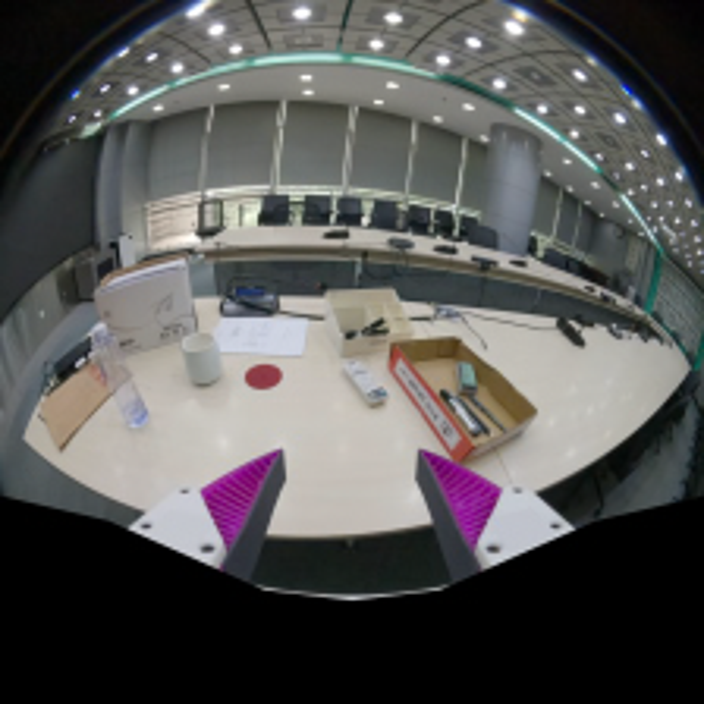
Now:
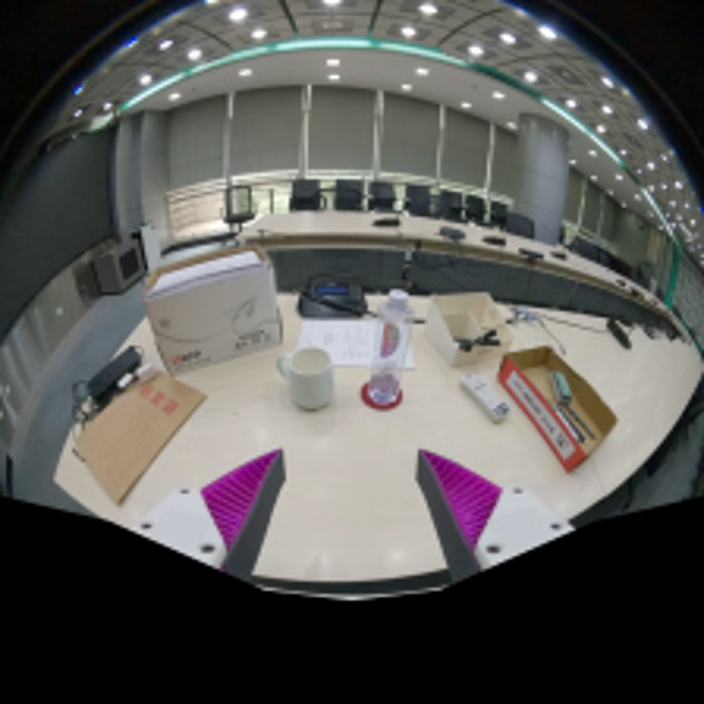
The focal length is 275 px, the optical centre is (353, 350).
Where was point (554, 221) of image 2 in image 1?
[522, 232]
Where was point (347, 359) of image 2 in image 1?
[245, 348]
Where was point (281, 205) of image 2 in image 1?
[250, 220]
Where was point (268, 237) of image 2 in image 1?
[223, 249]
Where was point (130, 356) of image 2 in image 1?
[86, 343]
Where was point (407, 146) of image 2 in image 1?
[377, 161]
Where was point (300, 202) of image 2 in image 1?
[268, 217]
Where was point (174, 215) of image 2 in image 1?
[151, 226]
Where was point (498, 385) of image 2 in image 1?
[388, 373]
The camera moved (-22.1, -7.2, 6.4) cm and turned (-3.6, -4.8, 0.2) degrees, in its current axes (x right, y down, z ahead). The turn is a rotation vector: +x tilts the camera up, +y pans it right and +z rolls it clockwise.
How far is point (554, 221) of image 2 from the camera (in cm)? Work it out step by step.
In image 1: (522, 232)
Lens distortion: too large to triangulate
Depth ≈ 322.9 cm
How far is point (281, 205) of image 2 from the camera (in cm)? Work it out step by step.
In image 1: (250, 220)
Lens distortion: too large to triangulate
Depth ≈ 445.4 cm
